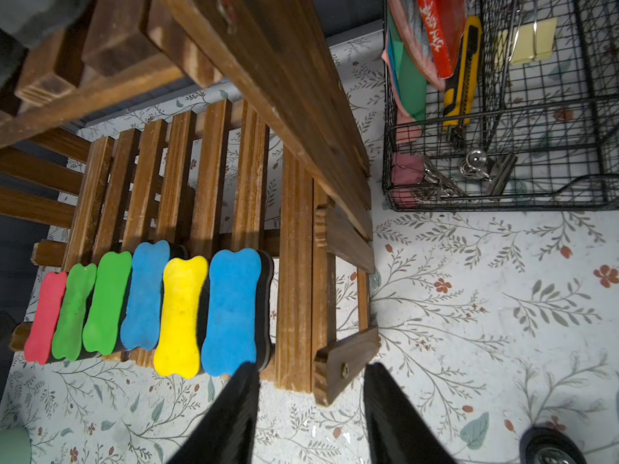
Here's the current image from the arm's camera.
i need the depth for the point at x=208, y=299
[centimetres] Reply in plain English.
Measured from the camera, the point at x=208, y=299 is 17.8 centimetres away.
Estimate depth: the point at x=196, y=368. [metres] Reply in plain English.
Looking through the camera, the point at x=196, y=368 is about 0.166 metres away.
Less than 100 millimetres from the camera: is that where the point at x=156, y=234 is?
No
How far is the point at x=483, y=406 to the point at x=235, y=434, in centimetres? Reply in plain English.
Straight-line distance, the point at x=483, y=406 to the point at x=235, y=434: 26.6 centimetres.
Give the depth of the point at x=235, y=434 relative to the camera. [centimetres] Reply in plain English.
The point at x=235, y=434 has a depth from the camera of 7.0 centimetres.
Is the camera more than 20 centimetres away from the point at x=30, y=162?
Yes
